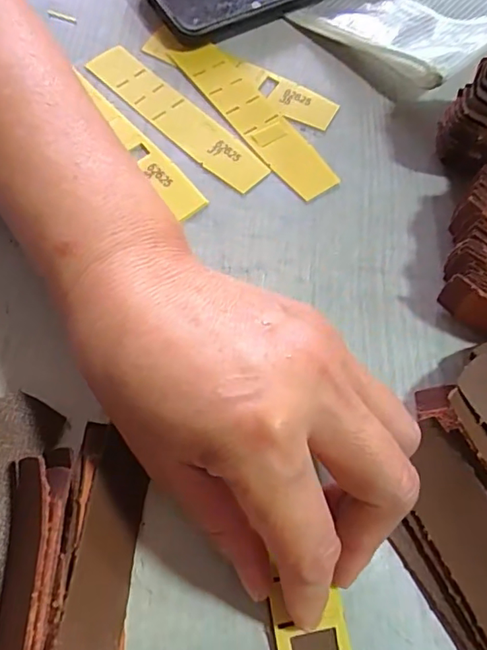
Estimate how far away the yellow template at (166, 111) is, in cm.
28.2
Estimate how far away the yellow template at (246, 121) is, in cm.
28.2
